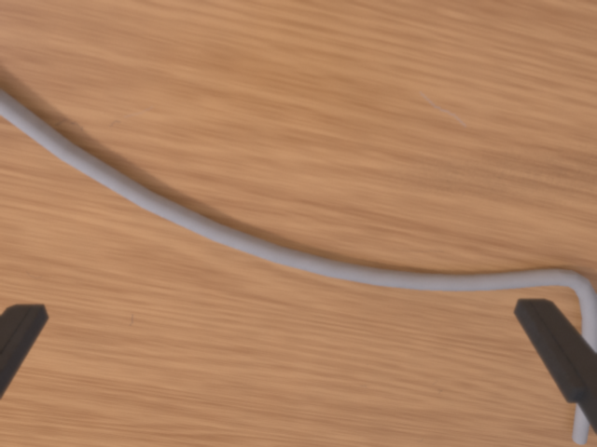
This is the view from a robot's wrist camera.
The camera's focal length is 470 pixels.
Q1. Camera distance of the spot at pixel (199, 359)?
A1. The distance from the camera to the spot at pixel (199, 359) comes out to 18.9 cm.

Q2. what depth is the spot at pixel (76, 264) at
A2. In this image, the depth of the spot at pixel (76, 264) is roughly 16.5 cm.

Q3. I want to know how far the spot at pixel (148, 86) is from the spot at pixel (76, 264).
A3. The straight-line distance between the spot at pixel (148, 86) and the spot at pixel (76, 264) is 7.1 cm.

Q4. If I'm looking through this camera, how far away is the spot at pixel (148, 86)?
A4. Looking through the camera, the spot at pixel (148, 86) is about 13.5 cm away.

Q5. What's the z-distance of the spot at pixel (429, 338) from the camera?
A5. The camera sees the spot at pixel (429, 338) at a depth of 18.5 cm.

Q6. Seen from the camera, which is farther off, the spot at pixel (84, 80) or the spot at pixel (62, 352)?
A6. Checking the spot at pixel (84, 80) against the spot at pixel (62, 352), the farther from the camera turns out to be the spot at pixel (62, 352).

